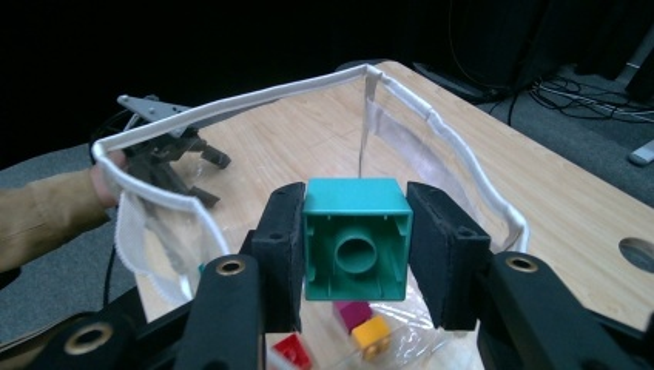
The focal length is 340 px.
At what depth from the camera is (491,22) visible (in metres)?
1.492

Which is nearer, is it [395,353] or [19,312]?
[395,353]

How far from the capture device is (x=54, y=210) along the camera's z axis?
1.342 feet

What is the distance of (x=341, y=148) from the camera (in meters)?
0.538

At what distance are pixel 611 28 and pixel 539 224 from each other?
6.423ft

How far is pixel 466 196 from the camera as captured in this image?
256mm

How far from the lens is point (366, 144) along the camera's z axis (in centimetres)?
36.0

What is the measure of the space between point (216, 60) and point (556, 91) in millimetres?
1703

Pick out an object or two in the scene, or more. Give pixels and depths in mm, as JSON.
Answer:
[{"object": "teal block", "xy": [355, 236], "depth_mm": 89}]

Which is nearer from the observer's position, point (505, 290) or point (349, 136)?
point (505, 290)

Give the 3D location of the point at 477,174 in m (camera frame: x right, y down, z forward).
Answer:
(0.097, -0.006, 0.214)

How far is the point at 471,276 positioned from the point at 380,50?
1.918 m

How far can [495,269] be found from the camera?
0.067m

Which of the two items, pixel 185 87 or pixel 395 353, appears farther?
pixel 185 87

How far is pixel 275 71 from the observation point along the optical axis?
153.2cm

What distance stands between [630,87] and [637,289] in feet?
6.240

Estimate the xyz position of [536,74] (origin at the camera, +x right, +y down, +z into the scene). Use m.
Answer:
(1.062, -0.559, 1.686)

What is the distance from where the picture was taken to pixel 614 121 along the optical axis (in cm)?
160.6
